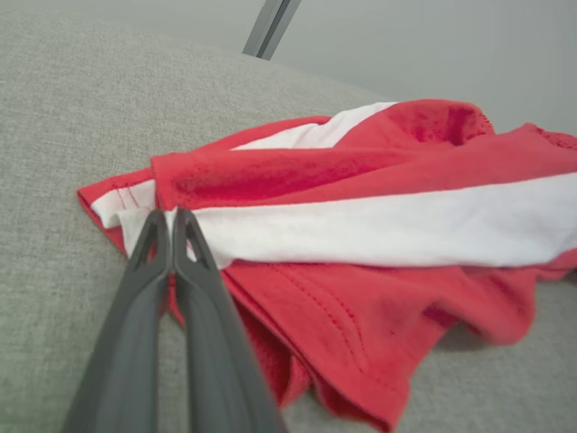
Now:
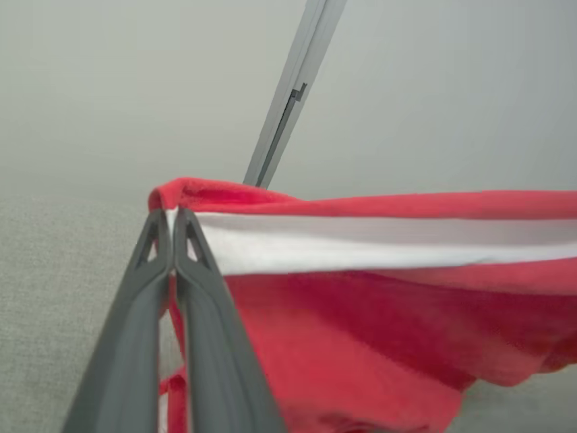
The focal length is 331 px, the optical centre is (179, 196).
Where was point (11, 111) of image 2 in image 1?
out of view
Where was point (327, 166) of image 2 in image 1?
[350, 22]
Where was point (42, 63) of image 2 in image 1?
out of view
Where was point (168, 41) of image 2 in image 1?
out of view
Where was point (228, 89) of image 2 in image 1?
out of view
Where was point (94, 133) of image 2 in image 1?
out of view
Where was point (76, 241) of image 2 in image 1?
[37, 29]
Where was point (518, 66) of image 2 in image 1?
out of view
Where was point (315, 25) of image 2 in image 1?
out of view
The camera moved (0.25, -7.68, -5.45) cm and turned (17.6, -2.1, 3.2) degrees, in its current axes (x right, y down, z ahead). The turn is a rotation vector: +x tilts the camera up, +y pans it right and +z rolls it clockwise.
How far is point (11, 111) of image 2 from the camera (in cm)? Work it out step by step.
In image 1: out of view, so can't triangulate
Depth: about 59.4 cm
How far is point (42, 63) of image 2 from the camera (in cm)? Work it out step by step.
In image 1: out of view, so can't triangulate
Depth: about 55.8 cm
